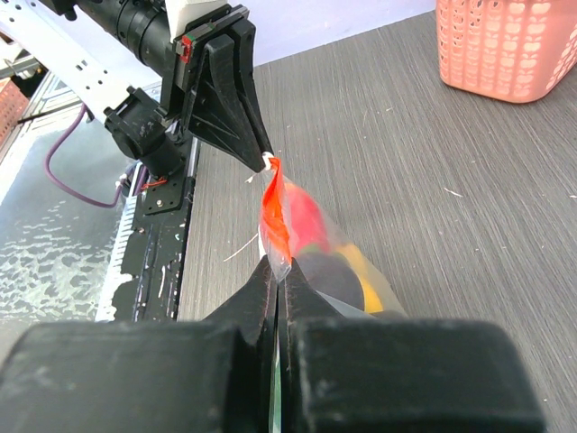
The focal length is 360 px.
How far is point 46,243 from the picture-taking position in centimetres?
62.8

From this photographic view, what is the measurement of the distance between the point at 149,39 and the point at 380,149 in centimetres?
34.8

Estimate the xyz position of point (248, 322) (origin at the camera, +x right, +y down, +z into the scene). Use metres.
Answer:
(-0.008, 0.023, 0.079)

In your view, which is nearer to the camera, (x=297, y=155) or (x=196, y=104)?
(x=196, y=104)

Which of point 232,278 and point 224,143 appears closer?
point 224,143

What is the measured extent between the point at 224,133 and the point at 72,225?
463 mm

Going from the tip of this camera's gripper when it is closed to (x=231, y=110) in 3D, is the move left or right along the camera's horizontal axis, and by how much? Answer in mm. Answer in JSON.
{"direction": "left", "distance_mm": 41}

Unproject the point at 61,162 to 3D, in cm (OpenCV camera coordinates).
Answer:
(-48.9, -12.7, 77.3)

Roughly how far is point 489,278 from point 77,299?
1.818ft

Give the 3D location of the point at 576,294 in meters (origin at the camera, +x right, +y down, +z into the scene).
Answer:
(0.285, 0.072, 0.341)

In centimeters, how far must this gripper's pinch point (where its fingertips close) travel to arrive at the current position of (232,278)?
33.4

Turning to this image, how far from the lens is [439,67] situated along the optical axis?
535mm

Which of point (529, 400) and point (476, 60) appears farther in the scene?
point (476, 60)

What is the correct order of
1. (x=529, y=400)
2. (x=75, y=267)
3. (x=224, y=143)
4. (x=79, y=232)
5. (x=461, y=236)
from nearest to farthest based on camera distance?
(x=529, y=400) → (x=224, y=143) → (x=461, y=236) → (x=75, y=267) → (x=79, y=232)

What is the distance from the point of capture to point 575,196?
394 millimetres

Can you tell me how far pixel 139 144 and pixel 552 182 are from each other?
0.55m

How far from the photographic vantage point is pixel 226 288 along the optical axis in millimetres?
466

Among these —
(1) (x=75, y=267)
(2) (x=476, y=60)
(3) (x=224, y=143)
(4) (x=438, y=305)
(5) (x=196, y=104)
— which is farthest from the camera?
(1) (x=75, y=267)

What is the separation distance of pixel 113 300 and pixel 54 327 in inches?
21.03

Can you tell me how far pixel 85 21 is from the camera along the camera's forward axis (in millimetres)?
705

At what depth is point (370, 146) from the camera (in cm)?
52.6

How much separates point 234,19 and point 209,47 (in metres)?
0.04

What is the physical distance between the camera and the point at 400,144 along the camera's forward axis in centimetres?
51.1

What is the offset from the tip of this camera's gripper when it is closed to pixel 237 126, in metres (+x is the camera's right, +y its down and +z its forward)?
(-0.037, -0.098, 0.155)

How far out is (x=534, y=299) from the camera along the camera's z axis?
1.145 feet

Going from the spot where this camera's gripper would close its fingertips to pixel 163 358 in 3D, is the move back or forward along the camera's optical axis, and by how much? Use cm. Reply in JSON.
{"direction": "back", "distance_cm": 11.7}

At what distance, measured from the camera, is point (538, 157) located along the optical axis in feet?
1.43
